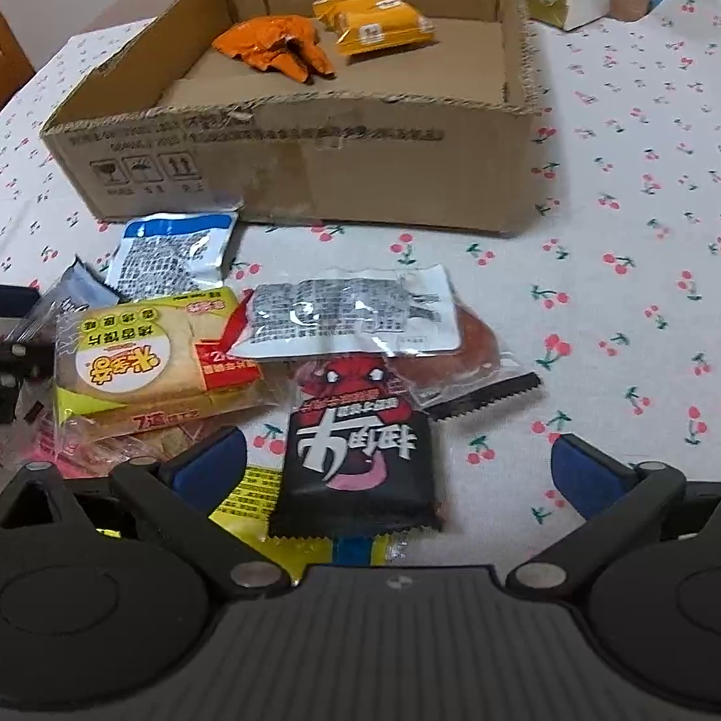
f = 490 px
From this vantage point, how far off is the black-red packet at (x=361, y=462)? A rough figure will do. ~6 inches
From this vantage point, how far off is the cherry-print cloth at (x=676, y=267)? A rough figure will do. ~9 inches
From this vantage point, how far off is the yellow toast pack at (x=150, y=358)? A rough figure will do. ~7 inches
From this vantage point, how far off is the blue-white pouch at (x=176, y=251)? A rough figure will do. ~9 inches
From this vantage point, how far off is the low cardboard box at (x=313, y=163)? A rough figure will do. ~8 inches
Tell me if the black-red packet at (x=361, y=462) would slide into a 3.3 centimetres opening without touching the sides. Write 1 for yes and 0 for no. 0
